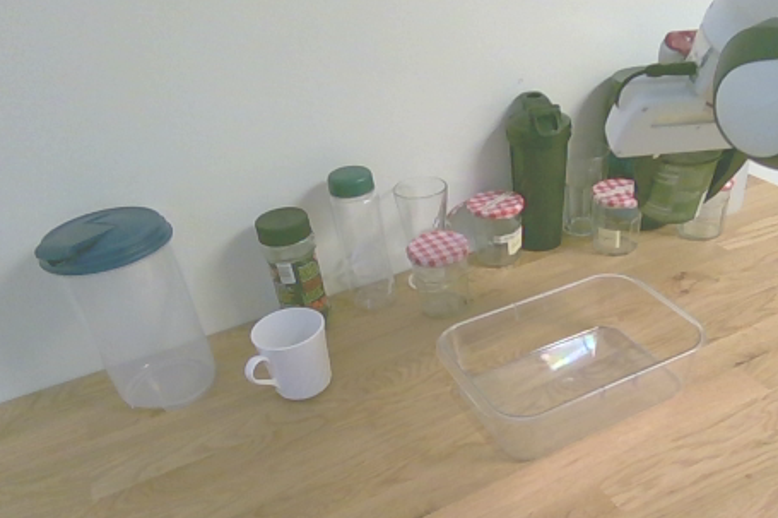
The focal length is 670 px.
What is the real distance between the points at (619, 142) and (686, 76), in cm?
8.1
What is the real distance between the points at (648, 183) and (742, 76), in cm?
27.1
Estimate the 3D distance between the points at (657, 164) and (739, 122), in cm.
23.1
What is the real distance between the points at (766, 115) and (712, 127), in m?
0.208
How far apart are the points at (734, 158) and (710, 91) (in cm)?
13.6
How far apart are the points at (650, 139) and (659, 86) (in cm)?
5.5
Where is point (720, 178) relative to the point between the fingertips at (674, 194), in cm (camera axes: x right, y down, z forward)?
4.1, -1.0, -3.1
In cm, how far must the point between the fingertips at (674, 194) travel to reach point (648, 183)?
5.9
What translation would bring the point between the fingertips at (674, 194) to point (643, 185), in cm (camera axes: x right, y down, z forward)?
-4.5, 0.0, -4.3
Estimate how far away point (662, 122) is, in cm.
62.2
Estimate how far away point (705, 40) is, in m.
0.559
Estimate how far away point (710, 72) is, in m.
0.568
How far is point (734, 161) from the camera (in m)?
0.703
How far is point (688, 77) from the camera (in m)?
0.593
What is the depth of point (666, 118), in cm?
61.9
